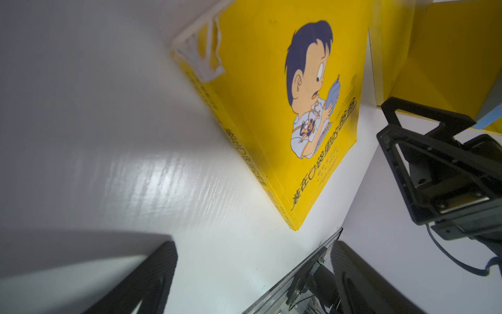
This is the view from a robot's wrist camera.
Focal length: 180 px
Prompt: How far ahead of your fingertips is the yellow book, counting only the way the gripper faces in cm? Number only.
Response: 3.2

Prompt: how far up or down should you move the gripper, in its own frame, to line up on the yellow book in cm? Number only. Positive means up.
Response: 8.7

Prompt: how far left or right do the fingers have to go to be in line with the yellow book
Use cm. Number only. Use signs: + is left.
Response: -0.9

